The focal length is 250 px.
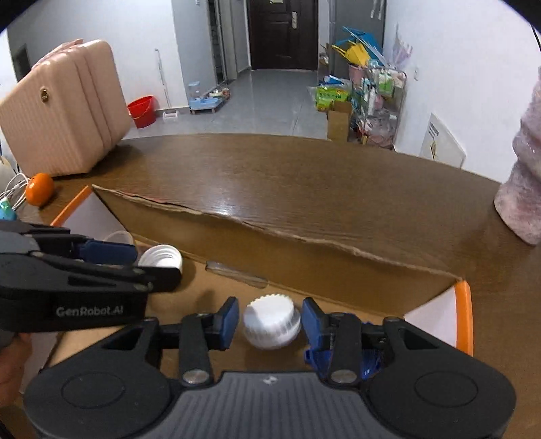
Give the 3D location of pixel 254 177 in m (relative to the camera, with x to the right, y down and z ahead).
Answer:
(-0.021, -0.082, 0.301)

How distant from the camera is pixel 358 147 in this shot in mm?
345

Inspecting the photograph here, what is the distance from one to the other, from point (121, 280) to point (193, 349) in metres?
0.067

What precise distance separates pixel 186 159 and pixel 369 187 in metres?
0.256

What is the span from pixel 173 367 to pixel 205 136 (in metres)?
0.360

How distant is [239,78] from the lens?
326.3 centimetres

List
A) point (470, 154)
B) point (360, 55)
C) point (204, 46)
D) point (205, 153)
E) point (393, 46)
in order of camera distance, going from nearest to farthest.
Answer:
point (205, 153) → point (470, 154) → point (393, 46) → point (360, 55) → point (204, 46)

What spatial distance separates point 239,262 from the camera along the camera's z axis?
196 mm

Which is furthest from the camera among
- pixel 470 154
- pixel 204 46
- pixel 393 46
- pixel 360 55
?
pixel 204 46

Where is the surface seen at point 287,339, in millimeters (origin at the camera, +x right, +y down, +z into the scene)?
(9, 55, 138)

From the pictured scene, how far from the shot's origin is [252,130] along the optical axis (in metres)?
2.004

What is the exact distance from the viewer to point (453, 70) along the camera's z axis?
0.651m

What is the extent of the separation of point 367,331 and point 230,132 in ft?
7.200

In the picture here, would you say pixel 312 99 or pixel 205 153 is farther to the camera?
pixel 312 99

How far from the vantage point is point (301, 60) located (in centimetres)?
340.6

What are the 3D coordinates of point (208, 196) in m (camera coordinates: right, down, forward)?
(-0.074, -0.055, 0.283)

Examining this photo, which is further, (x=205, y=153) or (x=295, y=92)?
(x=295, y=92)

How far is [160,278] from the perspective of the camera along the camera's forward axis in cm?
14.6

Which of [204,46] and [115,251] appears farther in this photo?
[204,46]

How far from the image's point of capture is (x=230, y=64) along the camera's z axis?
2971mm

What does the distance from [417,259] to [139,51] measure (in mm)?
2947

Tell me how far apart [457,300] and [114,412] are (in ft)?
0.541

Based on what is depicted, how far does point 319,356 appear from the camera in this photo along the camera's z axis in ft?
0.444
